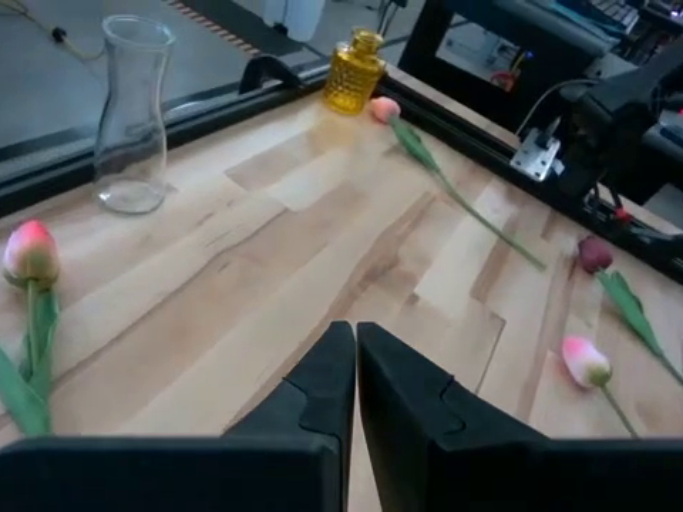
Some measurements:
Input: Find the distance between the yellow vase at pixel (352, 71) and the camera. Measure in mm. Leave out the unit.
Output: 605
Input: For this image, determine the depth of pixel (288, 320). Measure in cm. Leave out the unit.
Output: 35.3
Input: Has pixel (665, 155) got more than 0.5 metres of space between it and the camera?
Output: Yes.
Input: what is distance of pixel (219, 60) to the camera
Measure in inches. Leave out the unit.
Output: 100.9
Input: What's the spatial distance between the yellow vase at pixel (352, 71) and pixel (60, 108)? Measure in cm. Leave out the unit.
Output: 168.5
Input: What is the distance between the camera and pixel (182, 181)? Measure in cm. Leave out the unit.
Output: 42.4
